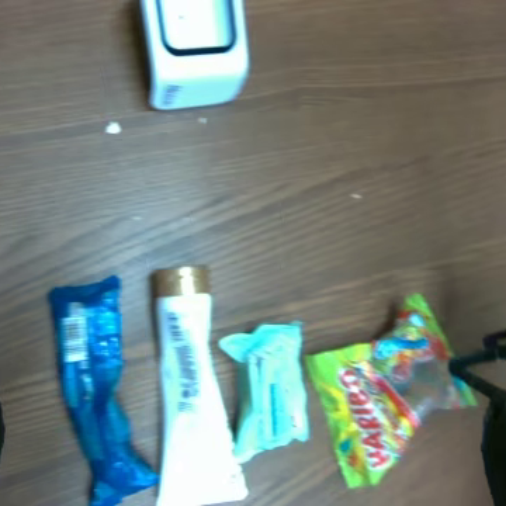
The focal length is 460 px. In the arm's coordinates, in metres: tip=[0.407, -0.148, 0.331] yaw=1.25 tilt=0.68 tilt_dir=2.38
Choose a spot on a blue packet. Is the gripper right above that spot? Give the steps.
Blue packet: pixel (83, 304)
Where the gripper would land: (113, 345)
Gap right in the picture ≈ -0.026 m
Gap up in the picture ≈ 0.034 m
Picture right, in the arm's axes = (cos(yaw), sin(yaw)) = (cos(1.25), sin(1.25)) = (0.315, 0.949)
Picture up, in the arm's axes = (-sin(yaw), cos(yaw)) = (-0.949, 0.315)
Move = gap right × picture right + gap up × picture up = -0.026 × (0.315, 0.949) + 0.034 × (-0.949, 0.315) = (-0.040, -0.014) m
New position = tip + move = (0.407, -0.148) + (-0.040, -0.014) = (0.367, -0.162) m
Length of the move = √((-0.040)² + (-0.014)²) = 0.042 m
Lined up (within 0.02 m)? 0.042 ≥ 0.02, so no
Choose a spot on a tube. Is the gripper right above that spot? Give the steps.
Tube: pixel (201, 477)
Where the gripper would land: (113, 345)
Gap right in the picture ≈ 0.080 m
Gap up in the picture ≈ -0.114 m
Picture right, in the arm's axes = (cos(yaw), sin(yaw)) = (cos(1.25), sin(1.25)) = (0.315, 0.949)
Picture up, in the arm's axes = (-sin(yaw), cos(yaw)) = (-0.949, 0.315)
Move = gap right × picture right + gap up × picture up = 0.080 × (0.315, 0.949) + (-0.114) × (-0.949, 0.315) = (0.133, 0.040) m
New position = tip + move = (0.407, -0.148) + (0.133, 0.040) = (0.540, -0.108) m
Length of the move = √(0.133² + 0.040²) = 0.139 m
Lined up (within 0.02 m)? 0.139 ≥ 0.02, so no
